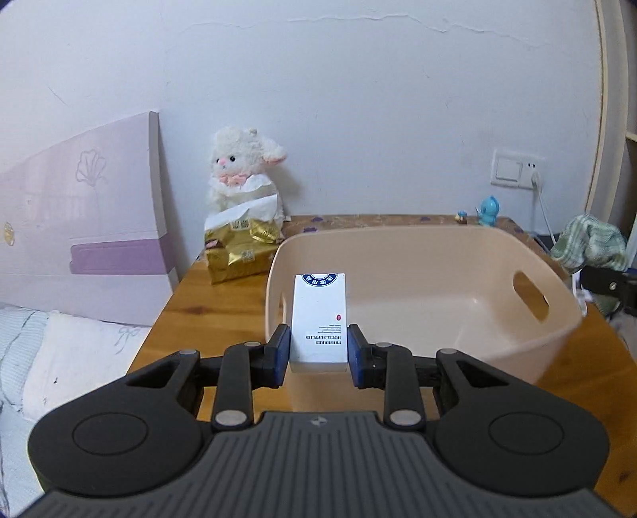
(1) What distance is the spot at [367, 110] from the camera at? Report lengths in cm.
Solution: About 54 centimetres from the camera.
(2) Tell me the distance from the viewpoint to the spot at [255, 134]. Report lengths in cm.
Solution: Somewhere near 51 centimetres.
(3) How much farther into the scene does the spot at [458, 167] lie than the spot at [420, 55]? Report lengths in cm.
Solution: It's 12 centimetres farther away.
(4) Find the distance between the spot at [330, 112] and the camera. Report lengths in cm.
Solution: It's about 54 centimetres away.
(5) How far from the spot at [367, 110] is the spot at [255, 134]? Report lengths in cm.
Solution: About 23 centimetres, straight-line.
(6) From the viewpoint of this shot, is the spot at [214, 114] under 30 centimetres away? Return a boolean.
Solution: False
